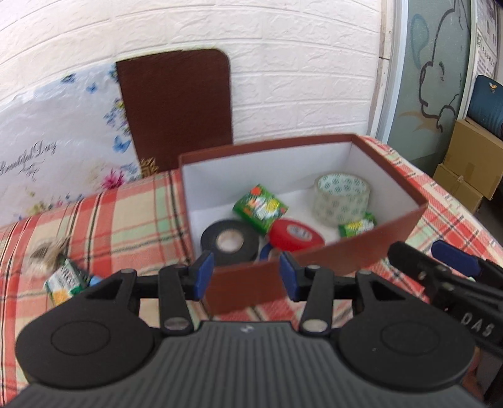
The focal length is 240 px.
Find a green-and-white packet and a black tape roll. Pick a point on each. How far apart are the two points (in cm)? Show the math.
Green-and-white packet: pixel (64, 279), depth ≈ 22.7 cm
Black tape roll: pixel (229, 242), depth ≈ 29.4 cm
Gap across the image ≈ 22.1 cm
Depth gap = 29.4 − 22.7 = 6.7 cm
Distance = √(gap across the image² + depth gap²) = √(22.1² + 6.7²) = 23.1 cm
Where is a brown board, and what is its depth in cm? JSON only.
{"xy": [176, 103], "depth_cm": 38.9}
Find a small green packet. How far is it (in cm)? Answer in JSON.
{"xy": [357, 226], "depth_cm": 30.7}
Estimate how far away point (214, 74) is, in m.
0.386
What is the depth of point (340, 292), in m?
0.084
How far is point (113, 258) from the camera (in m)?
0.288
